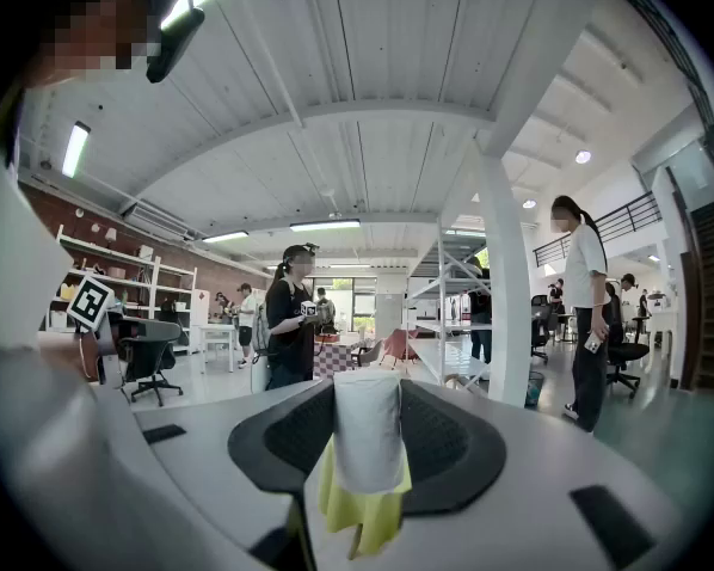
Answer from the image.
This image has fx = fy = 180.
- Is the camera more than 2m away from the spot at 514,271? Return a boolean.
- false
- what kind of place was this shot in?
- It's a large indoor workshop or open office space with a white ceiling and shelving.
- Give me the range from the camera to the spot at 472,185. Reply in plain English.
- I'd estimate 1.79m.
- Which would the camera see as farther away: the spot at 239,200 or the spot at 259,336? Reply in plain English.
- the spot at 239,200
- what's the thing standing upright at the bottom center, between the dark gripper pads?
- It's a white cylindrical object that looks like a roll of paper.
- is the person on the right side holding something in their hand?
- Yes, they're holding what looks like a phone.
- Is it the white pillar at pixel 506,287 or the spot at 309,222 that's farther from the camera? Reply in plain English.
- The spot at 309,222 is more distant.
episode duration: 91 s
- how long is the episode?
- 91 s
